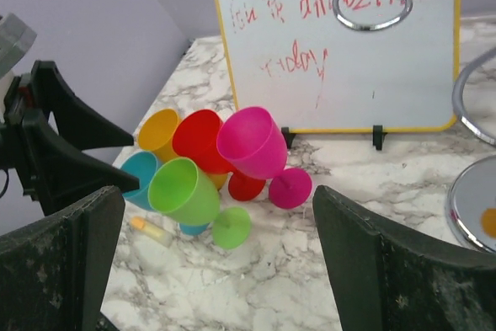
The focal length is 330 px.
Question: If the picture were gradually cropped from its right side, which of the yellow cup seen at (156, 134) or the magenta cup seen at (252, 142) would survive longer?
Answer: The yellow cup

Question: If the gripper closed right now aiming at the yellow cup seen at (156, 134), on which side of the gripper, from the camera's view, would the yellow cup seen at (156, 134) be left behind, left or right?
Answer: Left

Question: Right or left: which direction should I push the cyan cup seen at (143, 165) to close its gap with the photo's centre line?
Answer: Right

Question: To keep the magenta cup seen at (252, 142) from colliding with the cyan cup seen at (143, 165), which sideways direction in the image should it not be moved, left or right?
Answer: Left

